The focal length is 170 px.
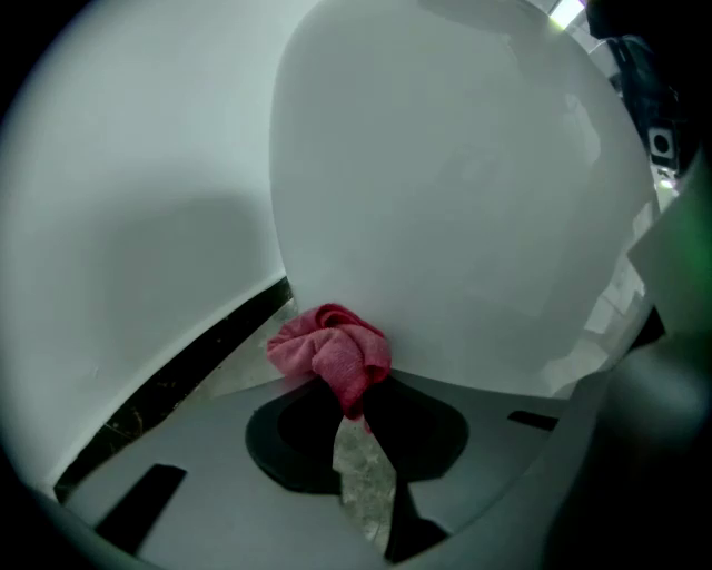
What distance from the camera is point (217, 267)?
10.05 inches

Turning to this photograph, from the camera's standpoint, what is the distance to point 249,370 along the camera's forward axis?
30.1cm

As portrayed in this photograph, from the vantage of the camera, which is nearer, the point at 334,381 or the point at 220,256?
the point at 334,381

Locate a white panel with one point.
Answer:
(134, 167)

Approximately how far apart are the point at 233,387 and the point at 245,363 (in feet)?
0.20

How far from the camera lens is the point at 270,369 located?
1.038 feet

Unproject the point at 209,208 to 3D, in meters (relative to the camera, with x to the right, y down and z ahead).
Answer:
(-0.235, -0.127, 0.208)

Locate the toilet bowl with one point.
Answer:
(445, 200)

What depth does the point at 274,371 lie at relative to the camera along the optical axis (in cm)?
31.4

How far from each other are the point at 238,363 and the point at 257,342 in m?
0.07

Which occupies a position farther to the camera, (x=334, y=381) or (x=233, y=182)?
(x=233, y=182)

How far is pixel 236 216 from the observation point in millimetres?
263

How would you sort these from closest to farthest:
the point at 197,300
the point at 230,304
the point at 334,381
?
the point at 334,381
the point at 197,300
the point at 230,304

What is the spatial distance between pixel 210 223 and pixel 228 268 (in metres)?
0.09

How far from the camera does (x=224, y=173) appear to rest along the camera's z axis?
0.21m

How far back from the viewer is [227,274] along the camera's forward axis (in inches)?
11.04

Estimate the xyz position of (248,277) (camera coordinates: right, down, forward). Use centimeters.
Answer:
(-23.4, -2.0, 33.8)

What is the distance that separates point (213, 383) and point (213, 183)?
1.214 feet

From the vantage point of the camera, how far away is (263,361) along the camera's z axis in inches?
12.88
